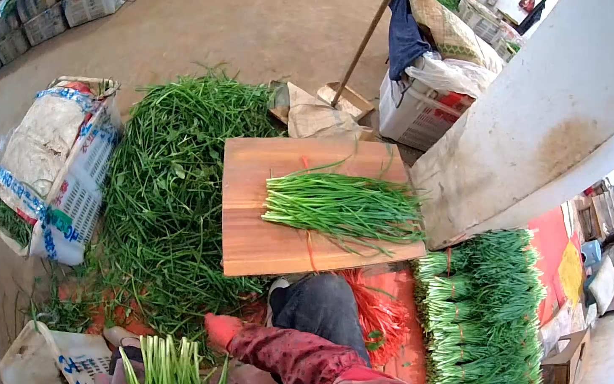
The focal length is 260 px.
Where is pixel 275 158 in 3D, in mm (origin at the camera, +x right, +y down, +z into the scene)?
(-88, -94, 713)

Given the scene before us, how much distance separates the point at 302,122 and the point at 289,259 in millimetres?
667

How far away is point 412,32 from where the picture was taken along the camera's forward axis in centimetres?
86.9

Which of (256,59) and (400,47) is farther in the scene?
(256,59)

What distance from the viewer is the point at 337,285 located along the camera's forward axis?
17.85 inches

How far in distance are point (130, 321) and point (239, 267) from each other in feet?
1.770

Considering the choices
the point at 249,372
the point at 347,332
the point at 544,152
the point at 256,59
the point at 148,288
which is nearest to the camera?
the point at 347,332

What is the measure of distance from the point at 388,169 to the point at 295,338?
0.570m

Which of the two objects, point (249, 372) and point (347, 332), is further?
point (249, 372)

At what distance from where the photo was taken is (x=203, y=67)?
122.1cm

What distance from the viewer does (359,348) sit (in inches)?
16.44

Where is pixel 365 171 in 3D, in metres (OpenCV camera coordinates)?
(0.170, -0.060, 0.738)

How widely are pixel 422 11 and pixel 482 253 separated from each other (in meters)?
1.062

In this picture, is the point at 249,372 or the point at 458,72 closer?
the point at 249,372

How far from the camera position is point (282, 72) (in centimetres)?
133.4

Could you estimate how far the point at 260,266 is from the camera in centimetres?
59.0

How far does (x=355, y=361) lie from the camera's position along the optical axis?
0.331 metres

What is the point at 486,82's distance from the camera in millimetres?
728

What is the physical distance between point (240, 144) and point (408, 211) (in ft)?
1.700

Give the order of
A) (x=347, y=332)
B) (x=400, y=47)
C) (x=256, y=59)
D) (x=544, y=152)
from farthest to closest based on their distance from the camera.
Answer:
1. (x=256, y=59)
2. (x=400, y=47)
3. (x=544, y=152)
4. (x=347, y=332)

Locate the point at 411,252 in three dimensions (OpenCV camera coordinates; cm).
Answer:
(29.0, 16.8, 66.7)

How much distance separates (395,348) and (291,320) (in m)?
0.545

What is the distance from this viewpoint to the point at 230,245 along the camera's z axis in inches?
23.42
